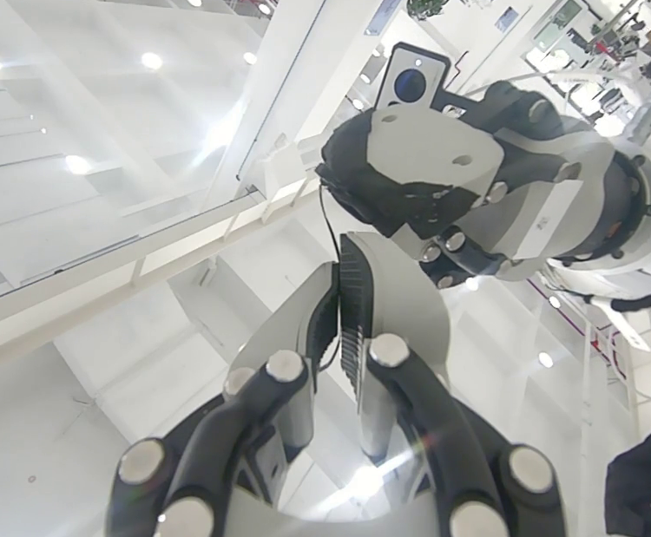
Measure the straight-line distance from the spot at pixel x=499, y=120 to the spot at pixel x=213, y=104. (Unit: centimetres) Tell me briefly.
Somewhere around 611 centimetres.
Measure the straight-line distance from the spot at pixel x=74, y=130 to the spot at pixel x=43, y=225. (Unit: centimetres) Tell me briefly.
Somewhere around 111 centimetres.
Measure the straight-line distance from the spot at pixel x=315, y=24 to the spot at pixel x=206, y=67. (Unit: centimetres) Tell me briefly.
Somewhere around 177 centimetres.
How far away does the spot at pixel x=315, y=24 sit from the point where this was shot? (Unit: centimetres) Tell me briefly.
Roughly 487 centimetres.
